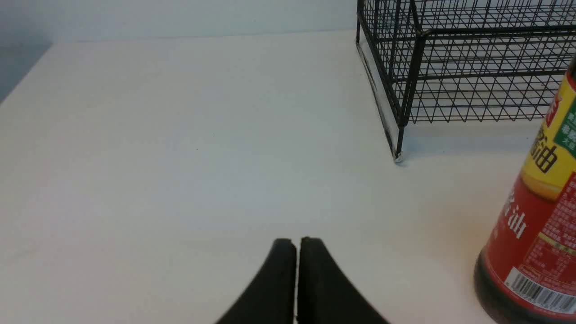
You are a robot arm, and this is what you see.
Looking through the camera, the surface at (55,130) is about 16 inches away.
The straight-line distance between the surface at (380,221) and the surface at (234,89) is 9 inches.
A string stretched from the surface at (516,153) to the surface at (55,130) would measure 17 inches.
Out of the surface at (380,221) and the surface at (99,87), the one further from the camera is the surface at (99,87).
